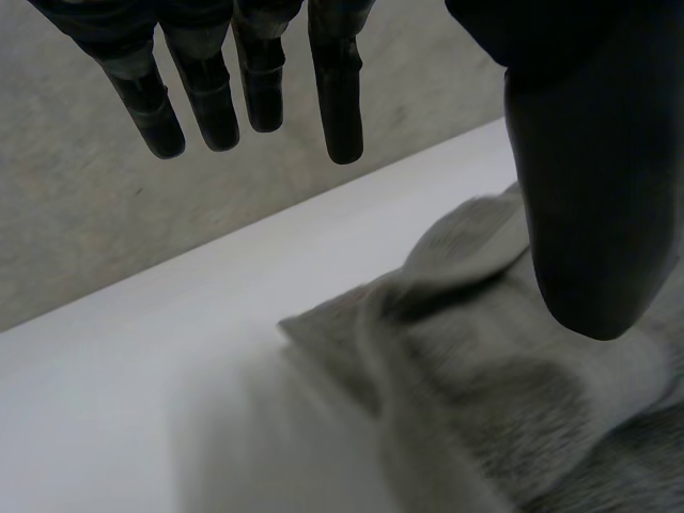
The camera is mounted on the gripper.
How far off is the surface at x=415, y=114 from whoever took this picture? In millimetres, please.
716 mm

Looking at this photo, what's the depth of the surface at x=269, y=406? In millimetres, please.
270 mm

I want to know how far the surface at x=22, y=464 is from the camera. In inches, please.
11.3 in

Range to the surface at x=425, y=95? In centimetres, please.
71.6 cm

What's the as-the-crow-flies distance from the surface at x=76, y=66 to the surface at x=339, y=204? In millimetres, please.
358 mm

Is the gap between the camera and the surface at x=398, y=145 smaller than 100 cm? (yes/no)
yes

